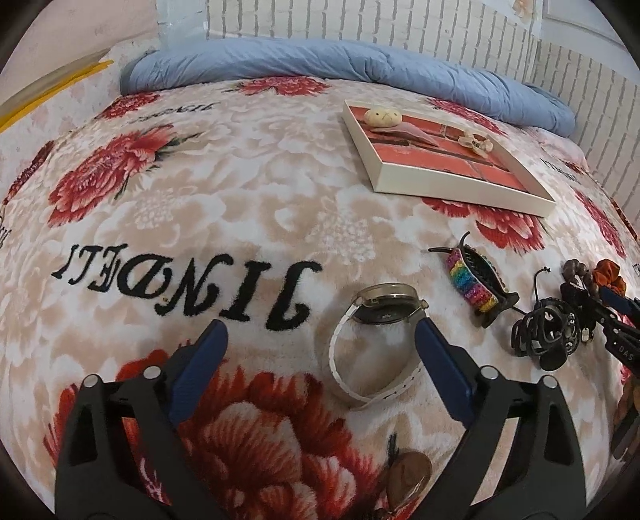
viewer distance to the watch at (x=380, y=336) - 15 centimeters.
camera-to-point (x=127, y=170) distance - 25 centimeters.
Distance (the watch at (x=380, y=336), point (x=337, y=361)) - 3 centimeters.
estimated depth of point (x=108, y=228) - 18 centimeters.
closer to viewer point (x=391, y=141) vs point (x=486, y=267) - Point (x=486, y=267).
